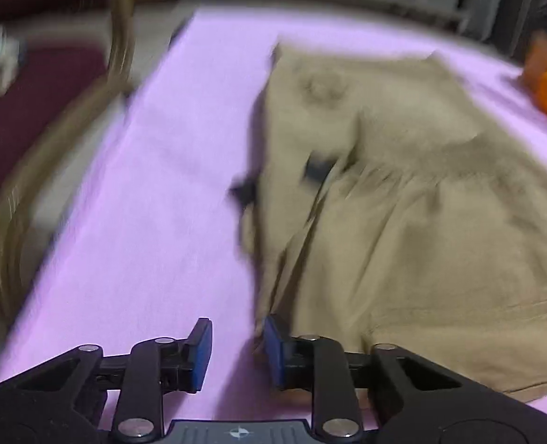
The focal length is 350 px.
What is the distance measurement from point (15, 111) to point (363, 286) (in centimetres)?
30.0

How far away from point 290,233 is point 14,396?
0.159 m

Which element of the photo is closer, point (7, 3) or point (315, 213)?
point (315, 213)

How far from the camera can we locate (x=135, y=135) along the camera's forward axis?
282 mm

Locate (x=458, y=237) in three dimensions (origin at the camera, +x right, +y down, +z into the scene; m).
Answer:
(0.108, 0.007, 0.186)

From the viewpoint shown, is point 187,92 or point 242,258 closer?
point 242,258

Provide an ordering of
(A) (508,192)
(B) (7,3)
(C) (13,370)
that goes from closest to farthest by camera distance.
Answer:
(C) (13,370)
(A) (508,192)
(B) (7,3)

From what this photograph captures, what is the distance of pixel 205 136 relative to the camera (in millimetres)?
285

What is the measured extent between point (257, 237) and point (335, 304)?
6.8 centimetres

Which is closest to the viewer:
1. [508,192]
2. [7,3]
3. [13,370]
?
[13,370]

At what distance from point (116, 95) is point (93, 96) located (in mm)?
33

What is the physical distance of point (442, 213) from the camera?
195mm

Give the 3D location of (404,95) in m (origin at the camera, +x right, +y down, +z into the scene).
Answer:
(0.140, -0.134, 0.336)

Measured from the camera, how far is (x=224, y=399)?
150 mm

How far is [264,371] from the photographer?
161mm

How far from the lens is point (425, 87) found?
0.356 meters

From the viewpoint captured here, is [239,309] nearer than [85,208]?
Yes

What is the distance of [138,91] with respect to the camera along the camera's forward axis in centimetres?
33.8

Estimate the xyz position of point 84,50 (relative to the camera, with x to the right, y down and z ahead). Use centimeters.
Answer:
(-21.4, -20.6, 33.2)

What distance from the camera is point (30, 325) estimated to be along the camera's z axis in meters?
0.160

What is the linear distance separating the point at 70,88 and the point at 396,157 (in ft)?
1.010

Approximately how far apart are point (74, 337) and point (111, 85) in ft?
0.936

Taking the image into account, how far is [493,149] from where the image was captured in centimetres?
26.0
